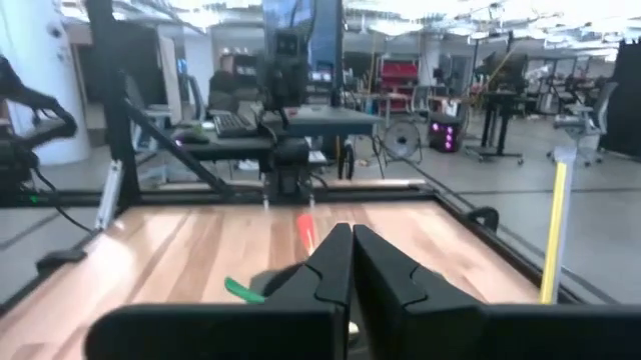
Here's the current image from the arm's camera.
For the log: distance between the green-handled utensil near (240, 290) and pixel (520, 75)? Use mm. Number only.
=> 5635
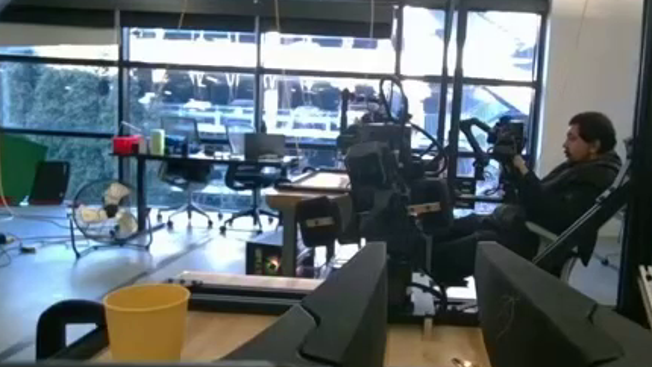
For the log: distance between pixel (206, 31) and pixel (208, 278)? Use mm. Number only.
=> 4231
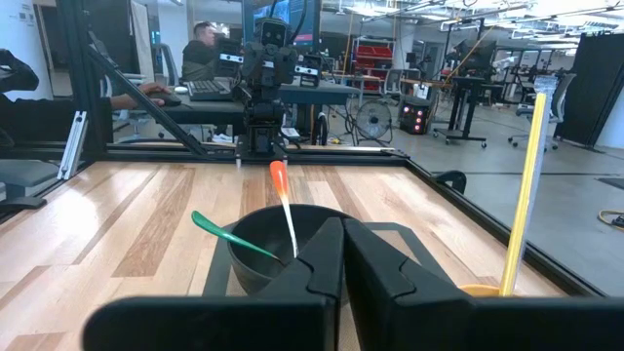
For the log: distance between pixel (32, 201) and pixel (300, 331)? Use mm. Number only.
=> 627
